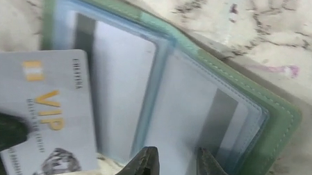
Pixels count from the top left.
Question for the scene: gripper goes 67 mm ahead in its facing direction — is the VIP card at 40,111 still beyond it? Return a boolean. false
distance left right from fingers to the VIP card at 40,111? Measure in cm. left by 7.6 cm
